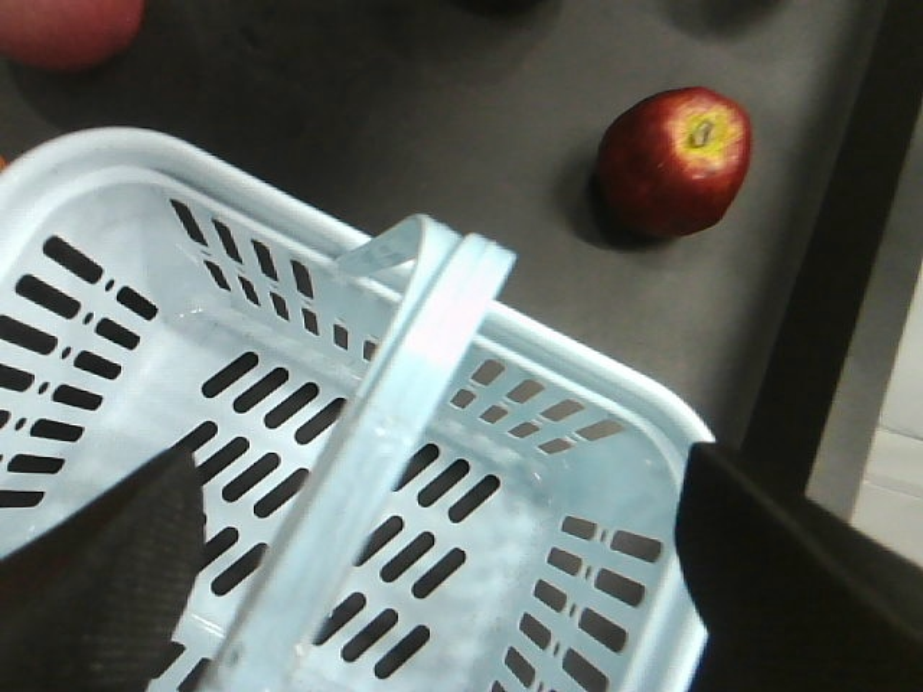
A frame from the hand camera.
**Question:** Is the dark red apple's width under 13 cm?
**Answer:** Yep

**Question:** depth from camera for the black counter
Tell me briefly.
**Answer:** Somewhere near 43.1 cm.

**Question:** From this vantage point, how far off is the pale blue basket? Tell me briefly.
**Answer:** The pale blue basket sits about 26.0 cm away.

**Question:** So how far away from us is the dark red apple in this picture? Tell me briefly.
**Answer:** It's 34.8 cm away.

